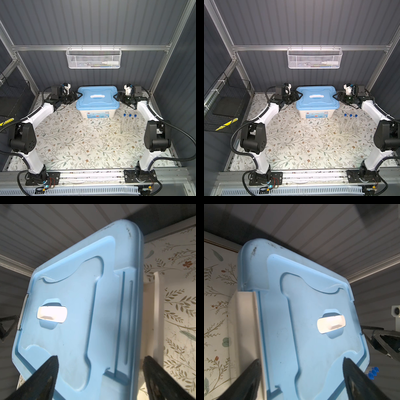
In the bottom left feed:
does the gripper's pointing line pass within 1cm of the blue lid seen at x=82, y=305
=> Nope.
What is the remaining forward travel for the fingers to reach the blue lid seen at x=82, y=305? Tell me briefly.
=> 6.8cm or so.
